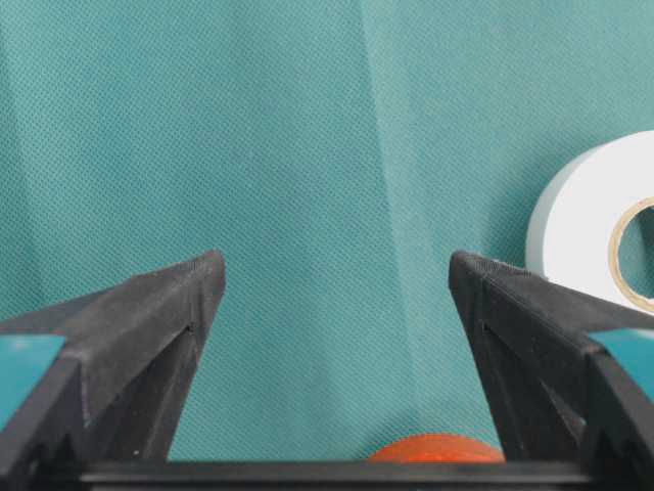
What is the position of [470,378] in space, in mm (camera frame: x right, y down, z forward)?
(51, 45, 215)

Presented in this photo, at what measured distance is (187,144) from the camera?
214mm

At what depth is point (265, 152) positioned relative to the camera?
21.5 centimetres

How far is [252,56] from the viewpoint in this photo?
0.704ft

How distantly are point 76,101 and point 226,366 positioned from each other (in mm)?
100

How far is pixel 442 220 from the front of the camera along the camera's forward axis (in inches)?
8.47

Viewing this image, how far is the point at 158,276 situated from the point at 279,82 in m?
0.099

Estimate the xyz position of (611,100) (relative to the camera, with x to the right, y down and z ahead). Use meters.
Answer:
(0.098, -0.047, 0.215)

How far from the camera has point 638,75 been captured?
21.5 centimetres

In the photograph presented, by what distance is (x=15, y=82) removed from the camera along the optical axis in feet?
0.700

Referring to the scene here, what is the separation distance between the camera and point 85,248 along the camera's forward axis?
8.41 inches

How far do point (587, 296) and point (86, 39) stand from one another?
175 millimetres

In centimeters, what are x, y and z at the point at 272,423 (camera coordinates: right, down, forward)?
(-1.4, 6.0, 21.4)

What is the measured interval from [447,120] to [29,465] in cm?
16.9

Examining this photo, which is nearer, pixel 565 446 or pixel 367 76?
pixel 565 446

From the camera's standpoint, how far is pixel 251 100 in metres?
0.215

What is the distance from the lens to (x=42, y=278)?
0.699ft

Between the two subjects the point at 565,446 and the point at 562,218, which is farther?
the point at 562,218

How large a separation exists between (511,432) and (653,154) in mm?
114

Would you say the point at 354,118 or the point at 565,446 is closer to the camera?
the point at 565,446

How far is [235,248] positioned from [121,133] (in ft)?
0.175
